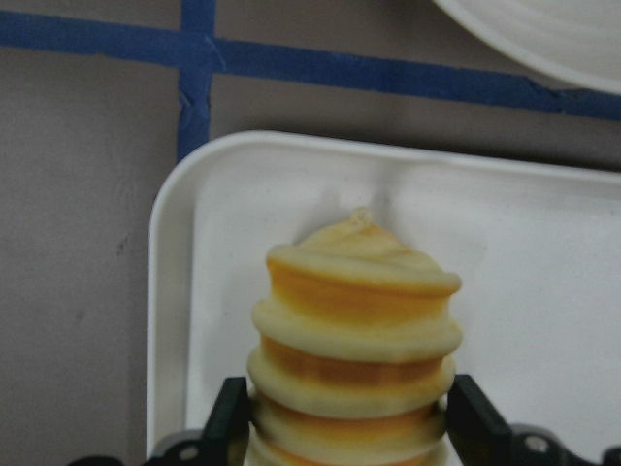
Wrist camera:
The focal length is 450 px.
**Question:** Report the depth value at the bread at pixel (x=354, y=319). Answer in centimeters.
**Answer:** Somewhere near 12.2 cm.

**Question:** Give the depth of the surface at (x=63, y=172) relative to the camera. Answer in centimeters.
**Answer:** Estimated at 14.5 cm.

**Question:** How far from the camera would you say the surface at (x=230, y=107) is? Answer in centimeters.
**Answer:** Estimated at 14.0 cm.

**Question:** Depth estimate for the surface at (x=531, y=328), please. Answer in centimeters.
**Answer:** 16.3 cm from the camera.

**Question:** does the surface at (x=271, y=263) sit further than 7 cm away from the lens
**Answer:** yes

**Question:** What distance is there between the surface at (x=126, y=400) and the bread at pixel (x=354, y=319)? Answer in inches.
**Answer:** I'd say 4.0 in.

